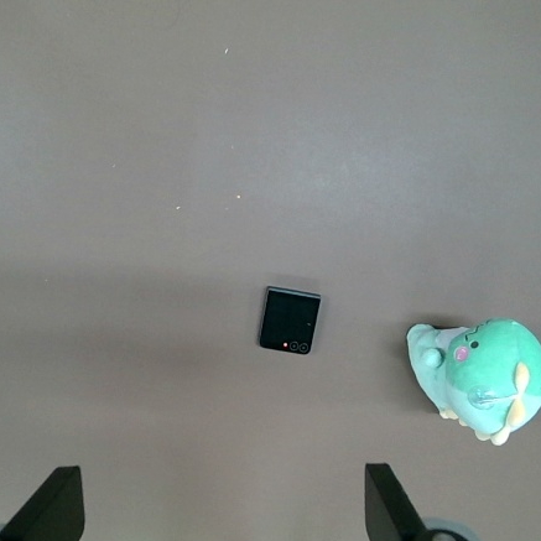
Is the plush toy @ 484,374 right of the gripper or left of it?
right

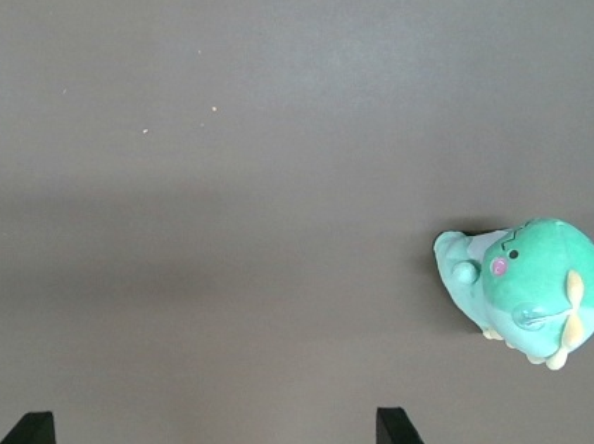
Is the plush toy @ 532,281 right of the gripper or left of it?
right

